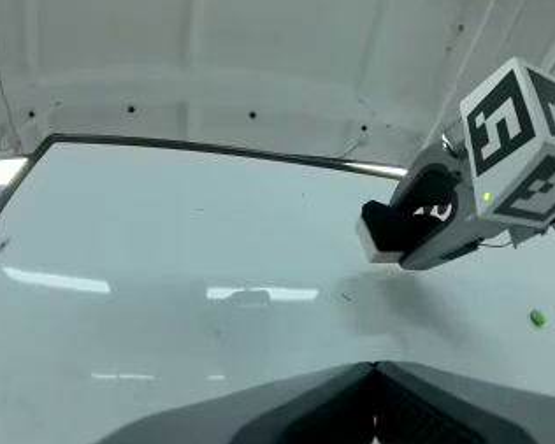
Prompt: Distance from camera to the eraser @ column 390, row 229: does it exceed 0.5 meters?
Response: nope

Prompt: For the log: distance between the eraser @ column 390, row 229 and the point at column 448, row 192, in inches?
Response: about 3.0 inches

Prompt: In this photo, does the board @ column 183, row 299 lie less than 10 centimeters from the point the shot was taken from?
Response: nope

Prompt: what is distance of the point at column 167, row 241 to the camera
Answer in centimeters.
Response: about 28.7 centimeters

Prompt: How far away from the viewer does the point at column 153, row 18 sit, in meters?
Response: about 1.804 meters

